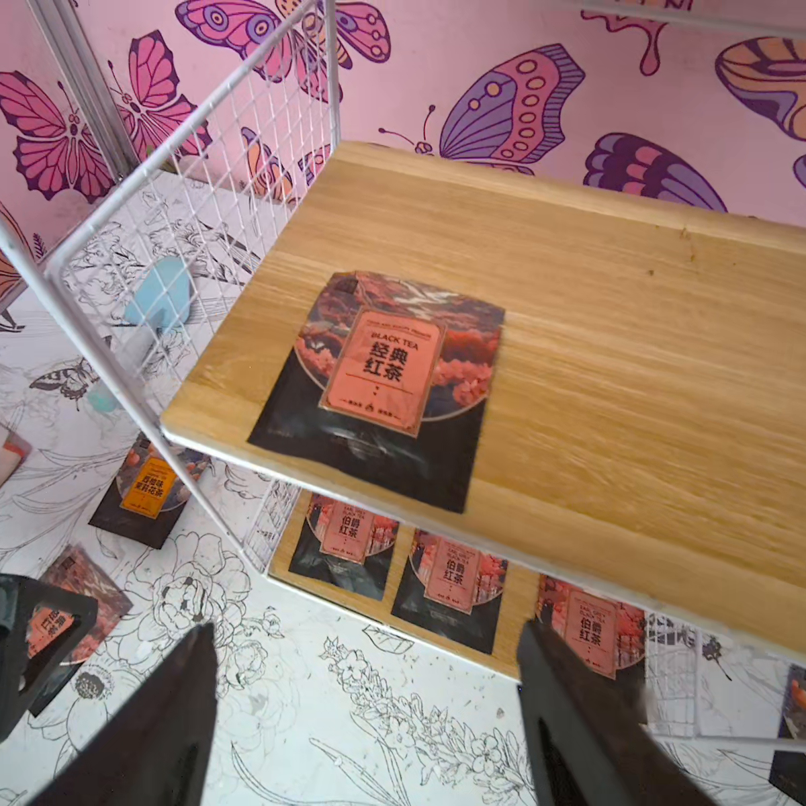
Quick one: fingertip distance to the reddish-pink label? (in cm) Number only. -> 9.6
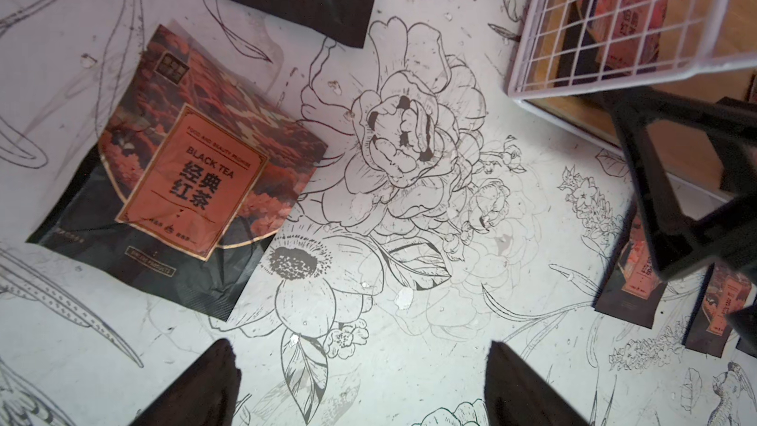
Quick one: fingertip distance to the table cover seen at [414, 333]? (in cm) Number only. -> 9.5
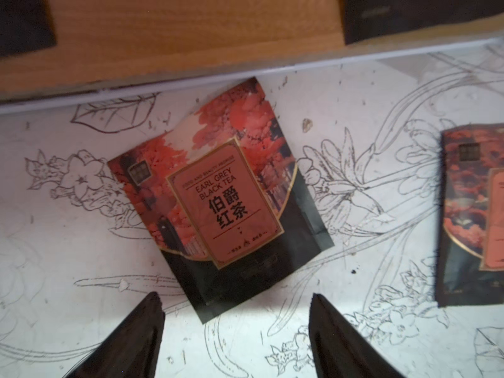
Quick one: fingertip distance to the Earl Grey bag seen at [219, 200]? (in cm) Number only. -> 4.5
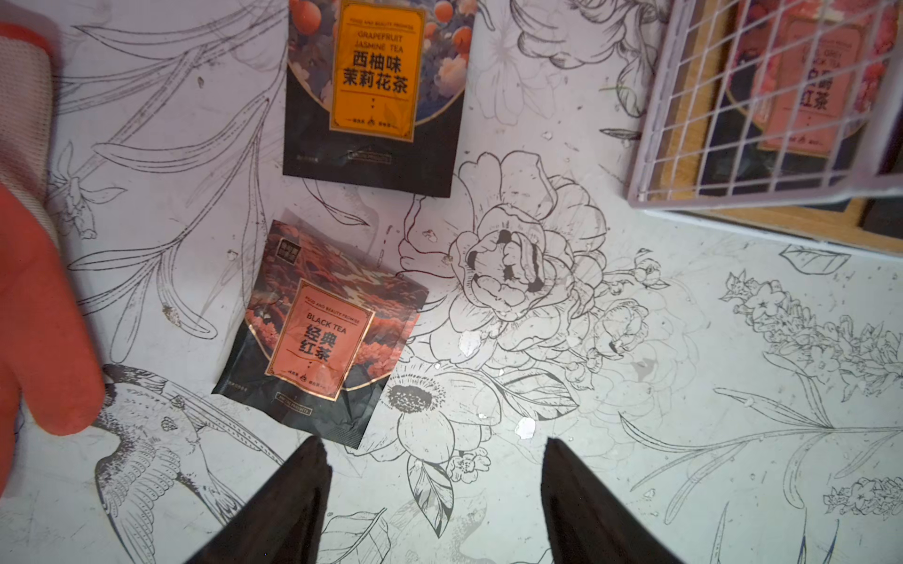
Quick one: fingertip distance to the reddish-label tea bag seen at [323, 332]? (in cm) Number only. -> 8.3
